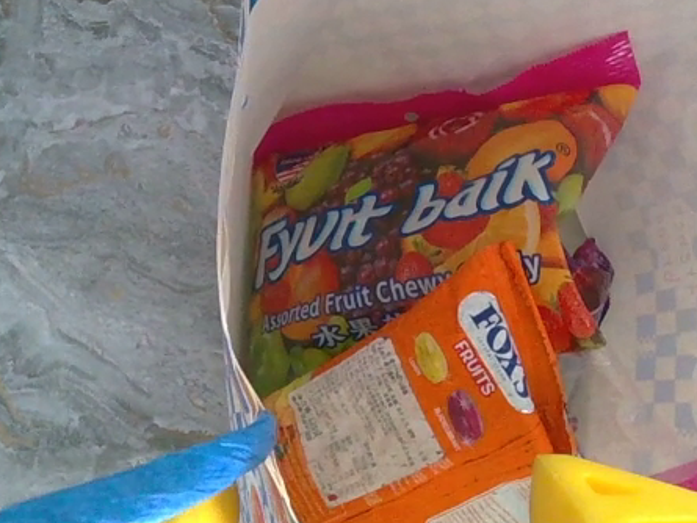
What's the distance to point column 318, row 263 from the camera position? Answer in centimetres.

27.8 centimetres

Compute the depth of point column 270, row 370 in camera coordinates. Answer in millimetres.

290 millimetres

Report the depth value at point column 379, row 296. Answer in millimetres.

252 millimetres

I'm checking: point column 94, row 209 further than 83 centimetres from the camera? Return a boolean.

false

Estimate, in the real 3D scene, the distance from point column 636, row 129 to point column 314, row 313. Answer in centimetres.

18.9 centimetres

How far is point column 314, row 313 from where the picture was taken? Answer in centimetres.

27.3 centimetres

